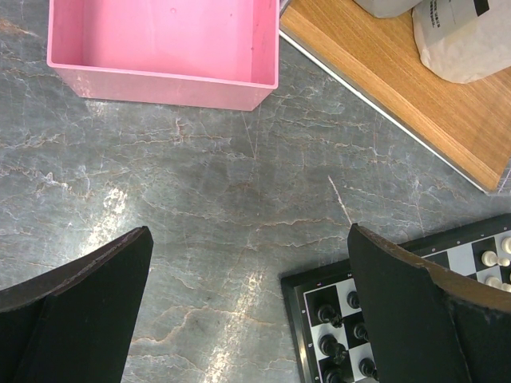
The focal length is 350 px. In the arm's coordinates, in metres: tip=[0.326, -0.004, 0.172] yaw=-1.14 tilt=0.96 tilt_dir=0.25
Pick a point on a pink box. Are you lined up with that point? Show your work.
Pink box: pixel (181, 52)
Going straight down, the gripper lands at: (205, 223)
Gap right in the image ~ -0.022 m
Gap up in the image ~ 0.150 m
Image right, in the arm's axes = (cos(yaw), sin(yaw)) = (cos(-1.14), sin(-1.14)) = (0.418, -0.909)
Image up, in the arm's axes = (-sin(yaw), cos(yaw)) = (0.909, 0.418)
Move = gap right * image right + gap up * image up = -0.022 * (0.418, -0.909) + 0.150 * (0.909, 0.418) = (0.127, 0.083) m
Target = tip + move = (0.326, -0.004) + (0.127, 0.083) = (0.453, 0.079) m
Distance to move = sqrt(0.127**2 + 0.083**2) = 0.152 m
Lined up (within 0.02 m)? 0.152 >= 0.02, so no
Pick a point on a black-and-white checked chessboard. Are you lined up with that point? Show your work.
Black-and-white checked chessboard: pixel (453, 247)
Going straight down, the gripper lands at: (205, 223)
Gap right in the image ~ 0.253 m
Gap up in the image ~ -0.027 m
Image right, in the arm's axes = (cos(yaw), sin(yaw)) = (cos(-1.14), sin(-1.14)) = (0.418, -0.909)
Image up, in the arm's axes = (-sin(yaw), cos(yaw)) = (0.909, 0.418)
Move = gap right * image right + gap up * image up = 0.253 * (0.418, -0.909) + (-0.027) * (0.909, 0.418) = (0.081, -0.241) m
Target = tip + move = (0.326, -0.004) + (0.081, -0.241) = (0.407, -0.245) m
Distance to move = sqrt(0.081**2 + (-0.241)**2) = 0.254 m
Lined up (within 0.02 m)? 0.254 >= 0.02, so no
